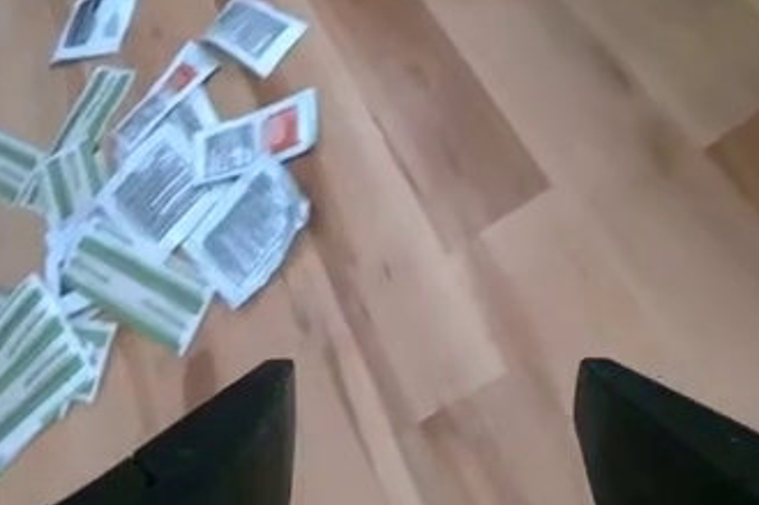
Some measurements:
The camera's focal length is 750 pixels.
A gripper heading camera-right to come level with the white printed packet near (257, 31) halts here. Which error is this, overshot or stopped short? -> overshot
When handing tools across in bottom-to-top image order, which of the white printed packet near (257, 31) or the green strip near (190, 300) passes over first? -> the green strip
